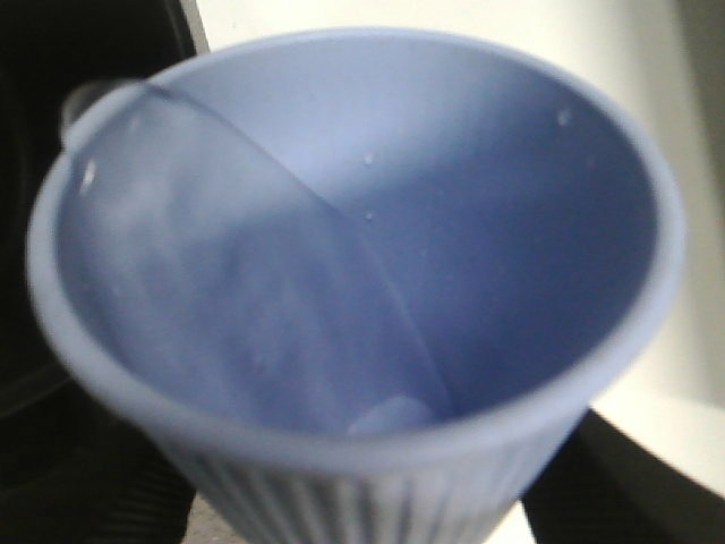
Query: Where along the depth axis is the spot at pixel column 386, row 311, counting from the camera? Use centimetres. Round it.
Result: 14 cm
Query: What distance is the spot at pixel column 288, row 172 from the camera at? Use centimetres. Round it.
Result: 11 cm
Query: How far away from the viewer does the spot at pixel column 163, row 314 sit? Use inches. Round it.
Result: 4 in
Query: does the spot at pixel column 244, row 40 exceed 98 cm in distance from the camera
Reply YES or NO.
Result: NO
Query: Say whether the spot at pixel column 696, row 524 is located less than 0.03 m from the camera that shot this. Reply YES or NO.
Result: NO
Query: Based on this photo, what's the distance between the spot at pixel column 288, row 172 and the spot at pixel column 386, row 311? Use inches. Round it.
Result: 2 in
